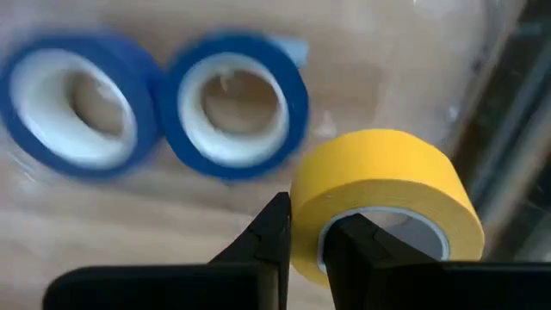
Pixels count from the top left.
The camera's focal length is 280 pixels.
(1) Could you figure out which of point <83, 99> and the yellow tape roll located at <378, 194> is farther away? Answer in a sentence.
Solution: When point <83, 99> and the yellow tape roll located at <378, 194> are compared by camera distance, the farther is point <83, 99>.
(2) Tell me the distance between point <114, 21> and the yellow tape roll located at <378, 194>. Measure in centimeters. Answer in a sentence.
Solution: The vector from point <114, 21> to the yellow tape roll located at <378, 194> has a length of 13.2 cm.
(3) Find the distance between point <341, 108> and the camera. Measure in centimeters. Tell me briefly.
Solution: The camera sees point <341, 108> at a depth of 14.6 cm.
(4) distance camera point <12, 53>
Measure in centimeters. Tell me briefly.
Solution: Along the camera's viewing axis, point <12, 53> is 10.2 cm out.
